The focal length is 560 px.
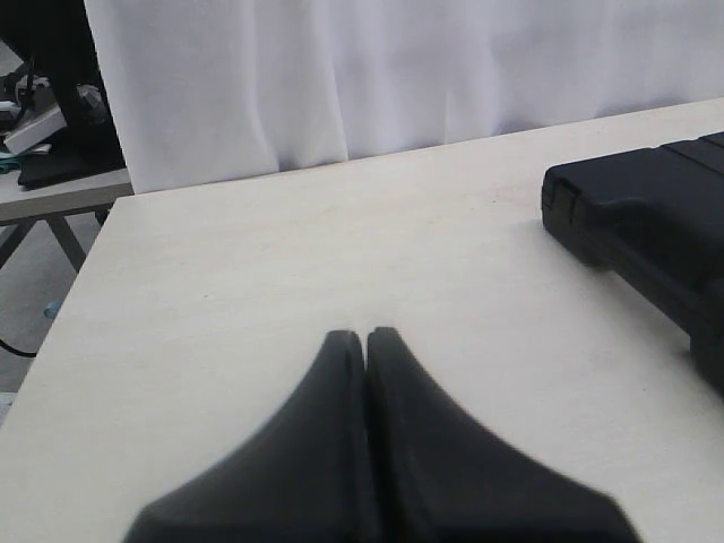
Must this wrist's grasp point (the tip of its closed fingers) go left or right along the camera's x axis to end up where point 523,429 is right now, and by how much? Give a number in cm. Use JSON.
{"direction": "right", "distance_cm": 9.3}

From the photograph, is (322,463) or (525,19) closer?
(322,463)

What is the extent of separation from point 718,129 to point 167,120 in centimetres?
63.2

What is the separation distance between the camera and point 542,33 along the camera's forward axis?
0.66m

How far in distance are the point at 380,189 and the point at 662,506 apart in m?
0.41

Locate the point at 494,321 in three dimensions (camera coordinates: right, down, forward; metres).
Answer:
(0.099, 0.056, 0.408)

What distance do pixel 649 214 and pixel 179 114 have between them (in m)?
0.48

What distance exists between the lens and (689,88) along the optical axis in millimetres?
732

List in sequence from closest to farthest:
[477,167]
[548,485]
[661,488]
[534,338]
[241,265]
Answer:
[548,485], [661,488], [534,338], [241,265], [477,167]

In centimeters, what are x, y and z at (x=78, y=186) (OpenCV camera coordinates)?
(-34.9, -7.4, 69.7)

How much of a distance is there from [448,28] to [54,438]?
1.786ft

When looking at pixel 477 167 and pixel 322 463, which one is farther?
pixel 477 167

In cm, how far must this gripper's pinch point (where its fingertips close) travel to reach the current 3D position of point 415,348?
27.8

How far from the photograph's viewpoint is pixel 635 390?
0.34 m

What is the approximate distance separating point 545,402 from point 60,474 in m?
0.29

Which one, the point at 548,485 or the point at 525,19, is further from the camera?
the point at 525,19

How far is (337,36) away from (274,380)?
39.9 centimetres

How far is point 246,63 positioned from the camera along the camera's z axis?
0.60m

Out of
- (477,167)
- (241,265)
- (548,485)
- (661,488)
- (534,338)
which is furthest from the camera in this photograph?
(477,167)

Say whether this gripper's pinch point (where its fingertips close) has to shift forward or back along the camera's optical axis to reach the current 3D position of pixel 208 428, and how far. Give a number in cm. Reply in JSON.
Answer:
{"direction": "forward", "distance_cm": 23.2}

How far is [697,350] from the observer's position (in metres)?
0.34

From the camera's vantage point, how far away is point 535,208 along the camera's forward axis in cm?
54.2

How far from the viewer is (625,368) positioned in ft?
1.17

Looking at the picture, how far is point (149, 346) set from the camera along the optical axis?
1.394 ft

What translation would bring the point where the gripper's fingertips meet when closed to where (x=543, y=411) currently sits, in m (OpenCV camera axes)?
(0.108, 0.067, 0.216)

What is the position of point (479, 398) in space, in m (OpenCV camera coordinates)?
(0.074, 0.095, 0.349)

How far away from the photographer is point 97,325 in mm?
454
